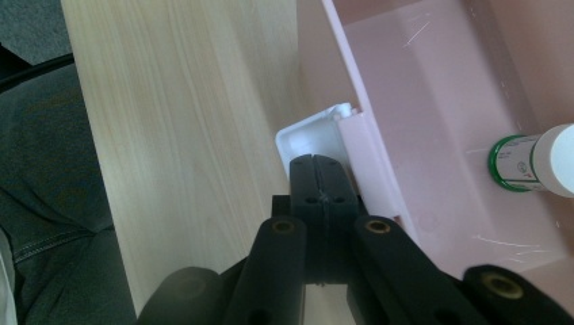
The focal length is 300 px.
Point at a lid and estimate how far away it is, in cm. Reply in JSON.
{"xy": [553, 156], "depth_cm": 15.1}
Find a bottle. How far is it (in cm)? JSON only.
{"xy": [531, 160], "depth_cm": 16.5}
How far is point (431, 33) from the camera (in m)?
0.21
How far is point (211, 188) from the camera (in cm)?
21.7
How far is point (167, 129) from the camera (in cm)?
22.1
